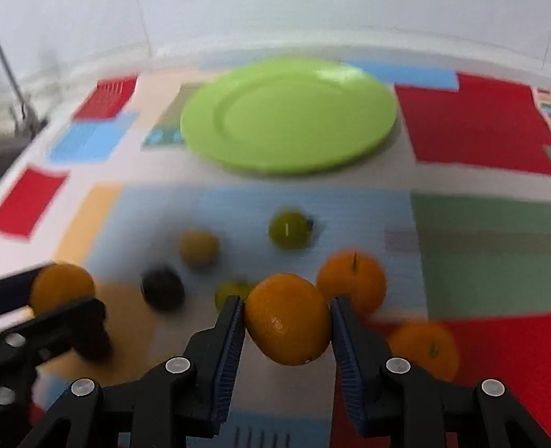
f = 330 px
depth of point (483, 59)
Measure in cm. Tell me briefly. The z-distance from the camera to point (483, 59) is 32.8 cm.
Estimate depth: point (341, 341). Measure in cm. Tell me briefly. Seen from the camera, point (341, 341) lies at a depth of 9.3 cm.
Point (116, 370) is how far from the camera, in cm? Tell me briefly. The camera sees point (116, 370) at a depth of 17.1 cm.
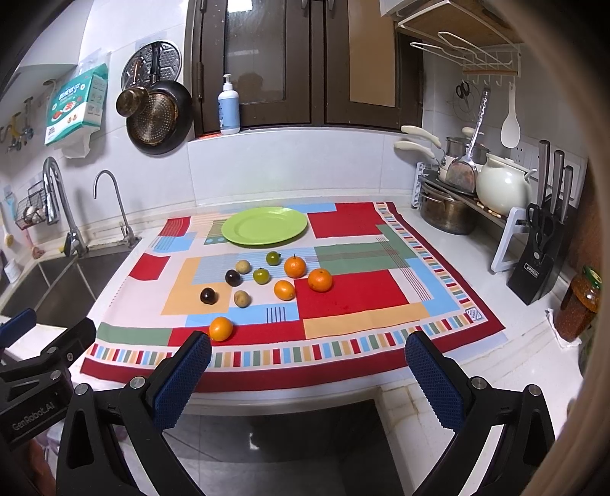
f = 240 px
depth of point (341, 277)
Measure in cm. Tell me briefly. The z-distance from the camera to point (341, 277) is 43.1 cm.
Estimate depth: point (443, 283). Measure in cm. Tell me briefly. Seen from the camera, point (443, 283) lies at a depth of 41.1 cm.
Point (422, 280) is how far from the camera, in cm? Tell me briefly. The camera sees point (422, 280) at a depth of 42.1 cm.
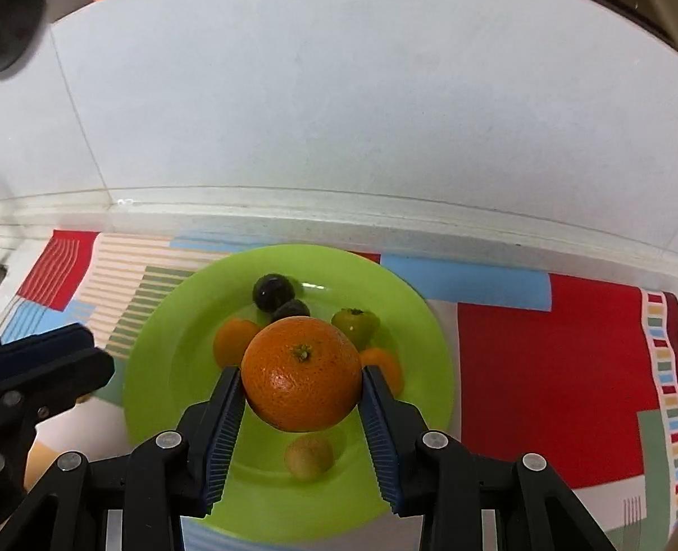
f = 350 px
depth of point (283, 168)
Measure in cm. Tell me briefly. The z-distance from the camera to point (283, 168) is 25.8 cm.
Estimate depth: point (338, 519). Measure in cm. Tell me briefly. Seen from the camera, point (338, 519) lies at a depth of 15.0 cm.
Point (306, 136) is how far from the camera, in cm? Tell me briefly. The camera sees point (306, 136) at a depth of 23.5 cm.
